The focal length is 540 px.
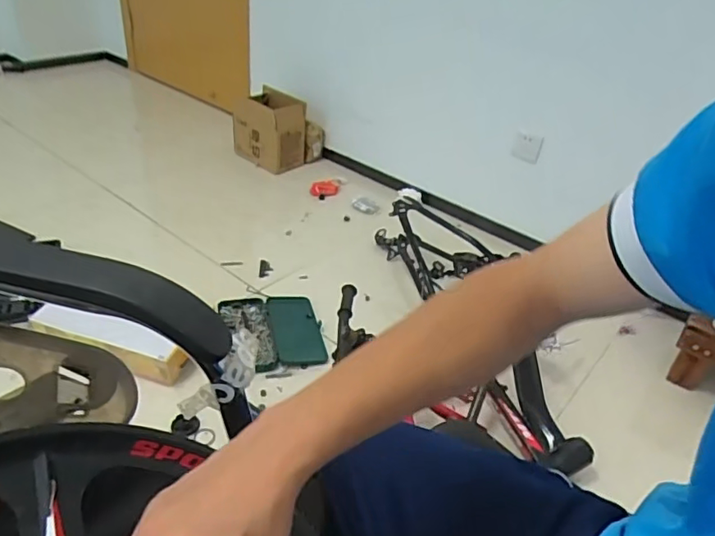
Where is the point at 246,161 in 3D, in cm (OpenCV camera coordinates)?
(-42.4, -40.8, 207.3)

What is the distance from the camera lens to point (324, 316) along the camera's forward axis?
1.420 meters

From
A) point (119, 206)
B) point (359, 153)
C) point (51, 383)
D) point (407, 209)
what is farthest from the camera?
point (359, 153)

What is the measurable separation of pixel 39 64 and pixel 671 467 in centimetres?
266.8

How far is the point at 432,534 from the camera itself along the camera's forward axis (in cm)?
52.7

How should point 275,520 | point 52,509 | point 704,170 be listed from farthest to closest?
point 52,509, point 275,520, point 704,170

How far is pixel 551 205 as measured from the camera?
1.845m

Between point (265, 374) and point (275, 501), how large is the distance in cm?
95.7

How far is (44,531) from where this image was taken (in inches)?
14.41

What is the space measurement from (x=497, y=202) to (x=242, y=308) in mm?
954

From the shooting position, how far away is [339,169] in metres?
2.112

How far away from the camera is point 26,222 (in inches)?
65.94

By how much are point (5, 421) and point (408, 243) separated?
50.87 inches

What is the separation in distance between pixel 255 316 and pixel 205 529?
111.8cm

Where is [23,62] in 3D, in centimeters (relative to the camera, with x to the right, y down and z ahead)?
(-141.4, -86.9, 230.1)

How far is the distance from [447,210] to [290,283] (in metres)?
0.709

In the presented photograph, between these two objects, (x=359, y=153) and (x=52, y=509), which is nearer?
(x=52, y=509)

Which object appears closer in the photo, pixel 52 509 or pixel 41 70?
pixel 52 509

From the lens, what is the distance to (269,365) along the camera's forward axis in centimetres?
126.3

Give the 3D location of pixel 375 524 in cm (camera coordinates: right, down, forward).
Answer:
(1.7, 24.9, 52.8)

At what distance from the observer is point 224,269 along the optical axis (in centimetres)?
155.8

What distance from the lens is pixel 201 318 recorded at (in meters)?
0.451

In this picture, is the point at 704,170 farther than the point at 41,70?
No
